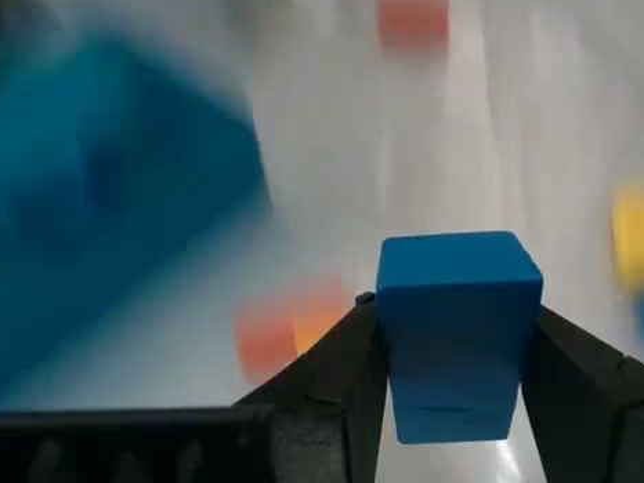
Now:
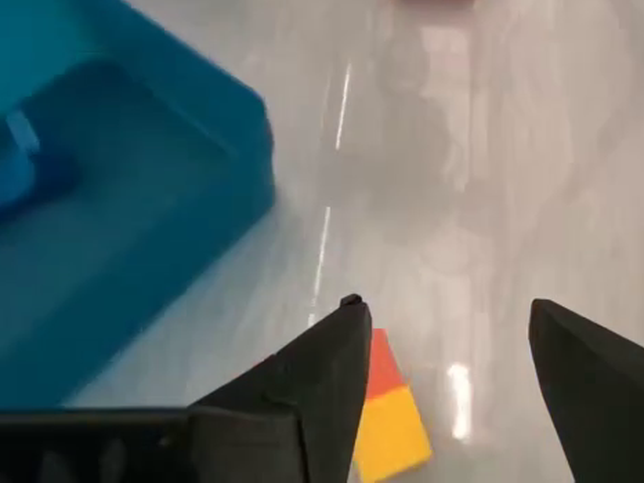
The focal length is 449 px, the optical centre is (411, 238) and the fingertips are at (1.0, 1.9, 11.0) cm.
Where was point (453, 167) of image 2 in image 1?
[424, 170]
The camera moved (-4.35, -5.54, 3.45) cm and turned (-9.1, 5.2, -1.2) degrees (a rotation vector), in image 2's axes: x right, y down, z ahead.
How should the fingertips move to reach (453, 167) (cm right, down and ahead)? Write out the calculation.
Same point in image 1: (424, 170)
Lens distortion: small
Without the rotation = (424, 170) rotated by (9.1, -5.2, 1.2) degrees = (385, 94)
Parallax in y = 94 - 167 = -73 px
Pixels from centre = 94 - 238 = -144 px
Depth = (focal length · move down - pixels from centre · move ahead) / parallax = (449 · (-5.54) - (-144) · 3.45) / (-73) = (-2487.46 - (-496.8)) / (-73) = -1990.66 / (-73) = 27.3 cm
Right of the camera = (x - centre x) · depth / focal length = (453 - 411) · 27.3 / 449 = 2.6 cm
Down from the camera = (y - centre y) · depth / focal length = (167 - 238) · 27.3 / 449 = -4.3 cm
From the fingertips = (right, down, depth) - fingertips = (2.6, -4.3, 27.3) - (1.0, 1.9, 11.0) = (1.6, -6.2, 16.3) cm
Would the fingertips close on that exact spot? no
